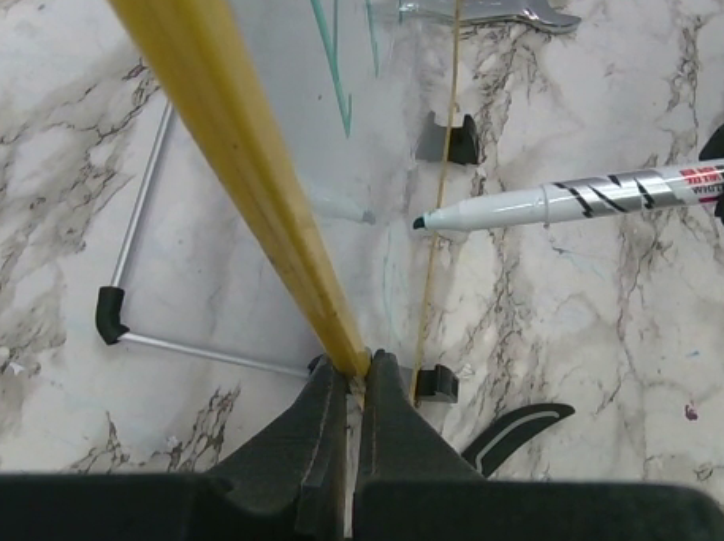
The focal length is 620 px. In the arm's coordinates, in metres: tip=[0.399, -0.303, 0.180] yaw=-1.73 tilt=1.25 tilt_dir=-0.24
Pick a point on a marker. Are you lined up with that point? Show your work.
Marker: pixel (691, 184)
Where the gripper would land if it went straight down: (292, 448)
Offset right in the picture ≈ 0.071 m
Offset up in the picture ≈ 0.040 m
Picture right, in the arm's axes = (cos(yaw), sin(yaw)) = (cos(-1.73), sin(-1.73)) = (-0.159, -0.987)
Picture up, in the arm's axes = (-sin(yaw), cos(yaw)) = (0.987, -0.159)
Move = offset right × picture right + offset up × picture up = 0.071 × (-0.159, -0.987) + 0.040 × (0.987, -0.159) = (0.028, -0.076) m
Target = tip + move = (0.399, -0.303) + (0.028, -0.076) = (0.427, -0.379) m
Distance to move = √(0.028² + (-0.076)²) = 0.081 m
Lined up (within 0.02 m)? 0.081 ≥ 0.02, so no
